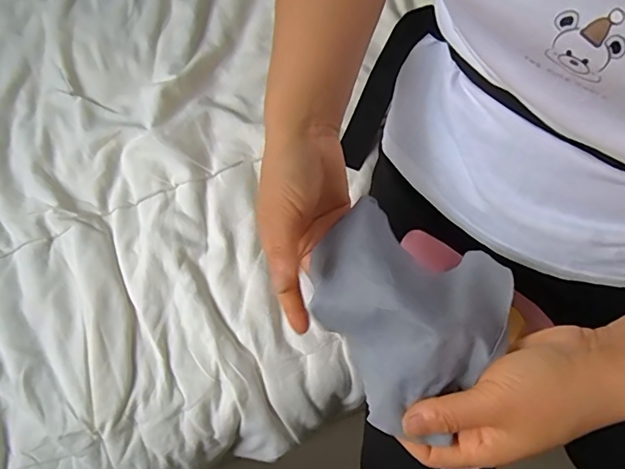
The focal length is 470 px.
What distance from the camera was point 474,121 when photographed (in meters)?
0.33

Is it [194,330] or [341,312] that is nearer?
[341,312]

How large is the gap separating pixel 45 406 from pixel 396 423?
1.241 feet

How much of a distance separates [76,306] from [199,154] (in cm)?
20.6

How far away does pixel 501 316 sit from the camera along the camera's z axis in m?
0.28

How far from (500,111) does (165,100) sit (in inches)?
14.64

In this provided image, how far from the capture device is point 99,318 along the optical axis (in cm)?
48.8

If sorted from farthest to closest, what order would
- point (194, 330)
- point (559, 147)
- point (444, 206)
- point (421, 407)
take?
point (194, 330) > point (444, 206) > point (559, 147) > point (421, 407)

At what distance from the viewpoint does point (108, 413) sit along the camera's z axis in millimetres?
463

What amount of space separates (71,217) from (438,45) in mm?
410

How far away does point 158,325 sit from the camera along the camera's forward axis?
49.2 cm

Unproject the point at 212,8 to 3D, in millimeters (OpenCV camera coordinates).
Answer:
(-124, -278, 584)

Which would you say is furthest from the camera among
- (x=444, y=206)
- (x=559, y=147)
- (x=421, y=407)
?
(x=444, y=206)

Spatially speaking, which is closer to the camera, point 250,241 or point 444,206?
point 444,206

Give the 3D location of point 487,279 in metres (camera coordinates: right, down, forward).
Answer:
(0.113, 0.029, 0.307)

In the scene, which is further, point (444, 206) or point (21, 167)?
point (21, 167)

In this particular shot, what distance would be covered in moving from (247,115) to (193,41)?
11.8 cm

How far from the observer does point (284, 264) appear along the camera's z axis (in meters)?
0.30

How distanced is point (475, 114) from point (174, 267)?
0.34 meters

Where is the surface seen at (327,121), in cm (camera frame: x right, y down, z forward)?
(1.1, -7.8, 32.8)

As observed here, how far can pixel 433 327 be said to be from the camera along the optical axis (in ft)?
0.86

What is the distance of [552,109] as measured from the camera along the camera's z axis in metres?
0.26

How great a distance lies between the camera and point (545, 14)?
0.21 m
